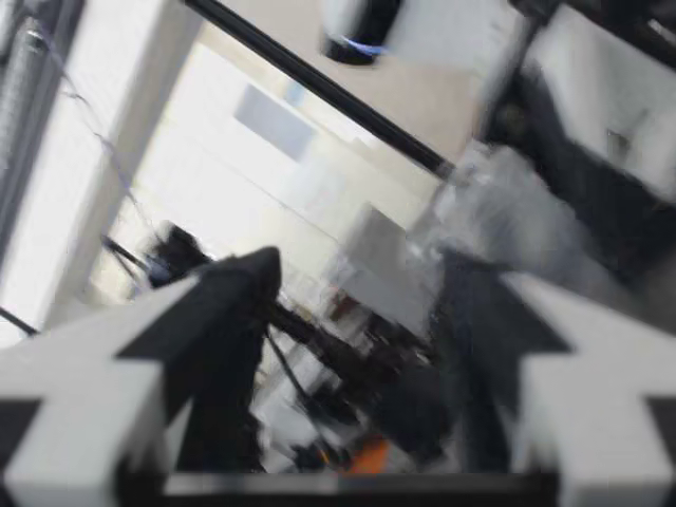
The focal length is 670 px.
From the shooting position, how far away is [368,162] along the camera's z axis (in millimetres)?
2576

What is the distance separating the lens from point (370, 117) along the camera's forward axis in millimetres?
867

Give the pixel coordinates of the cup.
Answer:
(496,206)

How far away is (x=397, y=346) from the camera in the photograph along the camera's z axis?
83.4 cm

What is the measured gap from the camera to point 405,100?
879 mm

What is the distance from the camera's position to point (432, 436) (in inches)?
30.54

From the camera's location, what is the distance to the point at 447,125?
872 mm

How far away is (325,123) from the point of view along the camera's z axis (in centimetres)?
256.4
